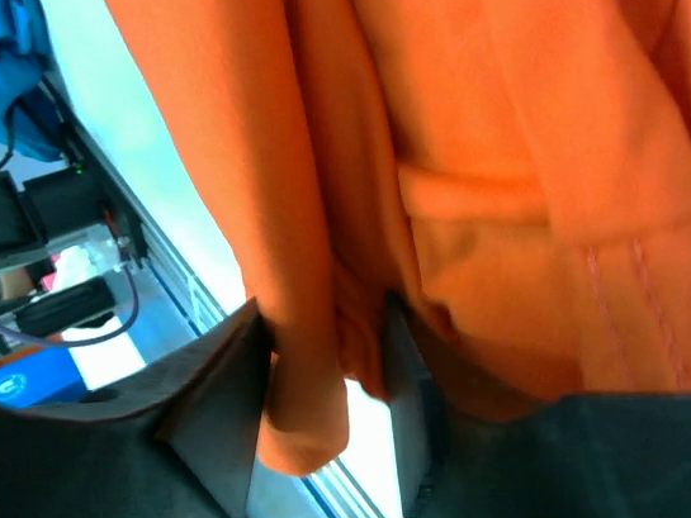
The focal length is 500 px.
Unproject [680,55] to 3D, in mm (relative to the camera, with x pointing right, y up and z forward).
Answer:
(50, 30, 72)

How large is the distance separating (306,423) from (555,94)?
104 mm

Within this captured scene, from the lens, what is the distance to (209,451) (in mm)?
81

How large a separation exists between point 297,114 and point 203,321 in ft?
1.045

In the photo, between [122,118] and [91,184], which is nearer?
[122,118]

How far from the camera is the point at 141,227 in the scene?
45.0cm

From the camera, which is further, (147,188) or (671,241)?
(147,188)

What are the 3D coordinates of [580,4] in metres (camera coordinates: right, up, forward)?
(0.035, 0.038, 0.072)

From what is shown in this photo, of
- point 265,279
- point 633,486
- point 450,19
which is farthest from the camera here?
point 265,279

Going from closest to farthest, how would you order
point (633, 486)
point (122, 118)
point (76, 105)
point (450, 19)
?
point (633, 486) < point (450, 19) < point (122, 118) < point (76, 105)

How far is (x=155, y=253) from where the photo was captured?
0.450m

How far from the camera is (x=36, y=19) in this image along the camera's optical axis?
0.419 m

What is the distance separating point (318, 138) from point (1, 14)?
0.457 meters

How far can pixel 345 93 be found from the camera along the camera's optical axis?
11.4 centimetres

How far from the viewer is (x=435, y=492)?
0.062 meters

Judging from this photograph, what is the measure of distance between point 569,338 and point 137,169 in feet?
1.159

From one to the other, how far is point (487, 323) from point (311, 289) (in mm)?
43

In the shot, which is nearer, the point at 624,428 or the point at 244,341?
the point at 624,428

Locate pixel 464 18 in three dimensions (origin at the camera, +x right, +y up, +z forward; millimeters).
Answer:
(22, 45, 92)

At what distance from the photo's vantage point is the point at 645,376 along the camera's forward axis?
0.085 metres

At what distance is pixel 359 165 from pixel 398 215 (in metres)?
0.016

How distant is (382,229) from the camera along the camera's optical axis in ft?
0.420

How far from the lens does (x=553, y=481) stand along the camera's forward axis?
3.5cm
